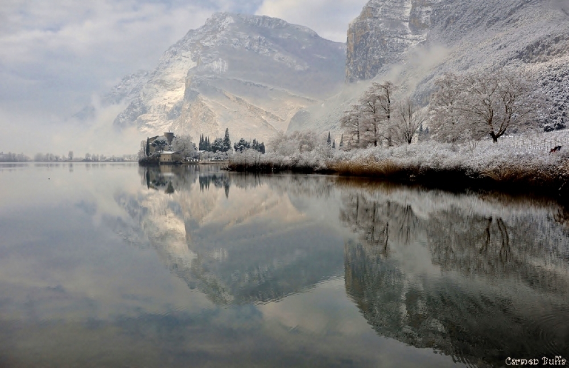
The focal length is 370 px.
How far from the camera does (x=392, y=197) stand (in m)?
17.3

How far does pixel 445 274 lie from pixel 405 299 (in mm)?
1439

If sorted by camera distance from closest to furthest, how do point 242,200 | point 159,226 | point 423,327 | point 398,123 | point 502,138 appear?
point 423,327 → point 159,226 → point 242,200 → point 502,138 → point 398,123

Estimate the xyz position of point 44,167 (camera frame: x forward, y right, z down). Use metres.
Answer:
(73.88, -47.77, -3.23)

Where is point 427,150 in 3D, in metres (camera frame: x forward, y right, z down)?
(27.52, 10.62, -2.51)

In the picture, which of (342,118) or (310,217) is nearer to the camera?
(310,217)

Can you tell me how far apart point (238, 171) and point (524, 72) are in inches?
1473

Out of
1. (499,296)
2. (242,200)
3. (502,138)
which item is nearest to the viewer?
(499,296)

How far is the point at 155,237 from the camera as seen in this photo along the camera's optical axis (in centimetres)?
952

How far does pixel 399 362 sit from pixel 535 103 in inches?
1378

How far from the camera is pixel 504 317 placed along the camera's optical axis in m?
4.55

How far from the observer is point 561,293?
533cm

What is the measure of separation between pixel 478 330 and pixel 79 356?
4.33 meters

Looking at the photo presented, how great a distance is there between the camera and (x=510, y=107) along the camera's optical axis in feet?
97.8

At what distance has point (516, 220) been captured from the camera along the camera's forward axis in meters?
11.0

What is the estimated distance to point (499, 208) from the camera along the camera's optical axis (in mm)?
13516

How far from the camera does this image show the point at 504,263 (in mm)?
6820

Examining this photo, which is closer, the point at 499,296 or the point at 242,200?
the point at 499,296

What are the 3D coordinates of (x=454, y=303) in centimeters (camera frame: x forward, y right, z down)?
(500, 230, 161)

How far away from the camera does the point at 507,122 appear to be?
30.1m

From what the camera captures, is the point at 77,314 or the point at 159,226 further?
the point at 159,226

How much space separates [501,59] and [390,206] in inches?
3222

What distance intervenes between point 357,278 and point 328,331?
193 cm
